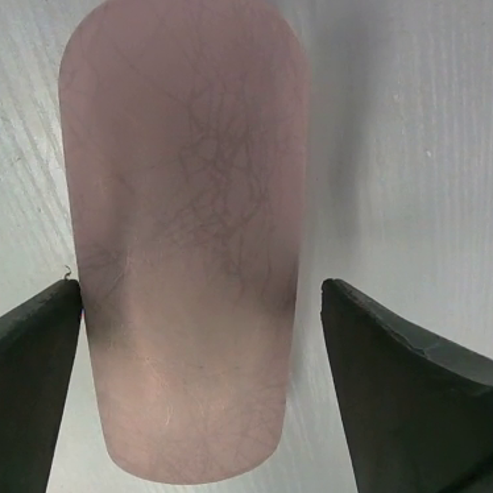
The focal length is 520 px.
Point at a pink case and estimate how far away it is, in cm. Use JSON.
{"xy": [181, 231], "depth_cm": 12.7}
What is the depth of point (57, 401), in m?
0.13
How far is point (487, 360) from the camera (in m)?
0.09
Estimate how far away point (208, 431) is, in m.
0.15
